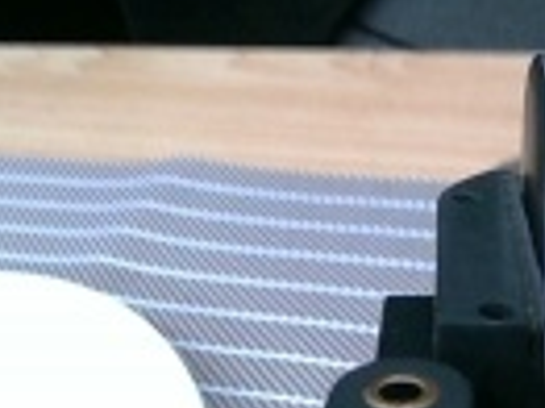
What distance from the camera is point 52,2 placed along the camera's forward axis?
1494 mm

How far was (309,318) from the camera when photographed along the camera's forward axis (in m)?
0.247

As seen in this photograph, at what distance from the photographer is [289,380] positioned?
0.231m

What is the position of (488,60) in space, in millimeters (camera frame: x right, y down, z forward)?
(78, -52, 317)

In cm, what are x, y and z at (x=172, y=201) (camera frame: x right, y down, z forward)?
(-3.1, -0.1, 30.9)

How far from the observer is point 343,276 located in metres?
0.256

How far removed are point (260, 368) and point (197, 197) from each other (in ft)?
0.277

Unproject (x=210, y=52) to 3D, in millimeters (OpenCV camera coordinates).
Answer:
(-24, -64, 389)

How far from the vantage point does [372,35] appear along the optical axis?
1.689 metres

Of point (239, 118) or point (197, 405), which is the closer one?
point (197, 405)

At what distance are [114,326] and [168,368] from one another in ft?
0.083

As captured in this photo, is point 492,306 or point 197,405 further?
point 197,405

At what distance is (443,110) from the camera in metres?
0.310

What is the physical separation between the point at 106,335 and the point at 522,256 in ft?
0.555

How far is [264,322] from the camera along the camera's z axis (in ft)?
0.823

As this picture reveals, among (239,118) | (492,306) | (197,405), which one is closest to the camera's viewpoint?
(492,306)

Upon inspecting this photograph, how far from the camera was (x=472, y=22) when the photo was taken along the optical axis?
1622 mm

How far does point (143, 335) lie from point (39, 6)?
135.5cm

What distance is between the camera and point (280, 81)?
355mm

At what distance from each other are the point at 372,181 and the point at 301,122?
0.161 feet

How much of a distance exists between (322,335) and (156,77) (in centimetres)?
17.7

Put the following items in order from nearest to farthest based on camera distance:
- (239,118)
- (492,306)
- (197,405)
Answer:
1. (492,306)
2. (197,405)
3. (239,118)
